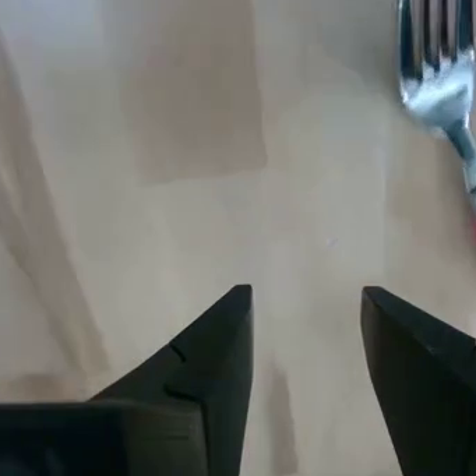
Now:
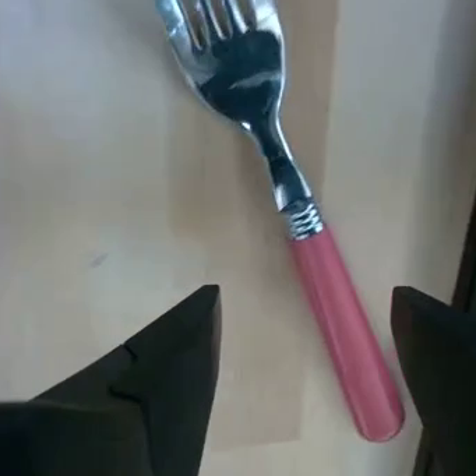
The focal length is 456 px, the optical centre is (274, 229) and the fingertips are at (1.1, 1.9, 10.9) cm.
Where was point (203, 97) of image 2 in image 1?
[413, 114]
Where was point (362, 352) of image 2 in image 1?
out of view
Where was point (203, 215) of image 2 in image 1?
[406, 203]
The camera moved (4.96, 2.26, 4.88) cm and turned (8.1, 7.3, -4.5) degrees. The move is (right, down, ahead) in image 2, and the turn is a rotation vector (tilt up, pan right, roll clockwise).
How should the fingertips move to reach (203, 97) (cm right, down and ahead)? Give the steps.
In image 1: (413, 114)
Lens distortion: small
Corrected for the turn = (413, 114) rotated by (-8.1, -7.3, 4.5) degrees = (355, 191)
Shift in x = 355 − 203 = 152 px
Pixels from centre = 355 − 274 = 81 px
Depth = (focal length × move right − pixels from centre × move ahead) / shift = (456 × 4.96 − 81 × 4.88) / 152 = (2261.76 − 395.28) / 152 = 1866.48 / 152 = 12.3 cm
Right of the camera = (x − centre x) × depth / focal length = (203 − 274) × 12.3 / 456 = -1.9 cm
Down from the camera = (y − centre y) × depth / focal length = (97 − 229) × 12.3 / 456 = -3.6 cm
Offset = (right, down, depth) − fingertips = (-1.9, -3.6, 12.3) − (1.1, 1.9, 10.9) = (-3.0, -5.5, 1.4) cm
Would the fingertips close on that exact spot? no
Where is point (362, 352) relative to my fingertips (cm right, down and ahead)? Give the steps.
In image 1: out of view, so can't triangulate
Depth ≈ 15.4 cm
Right of the camera = (x − centre x) × depth / focal length = (362 − 274) × 15.4 / 456 = 3.0 cm
Down from the camera = (y − centre y) × depth / focal length = (352 − 229) × 15.4 / 456 = 4.2 cm
Offset = (right, down, depth) − fingertips = (3.0, 4.2, 15.4) − (1.1, 1.9, 10.9) = (1.9, 2.3, 4.5) cm
Would the fingertips close on that exact spot? no
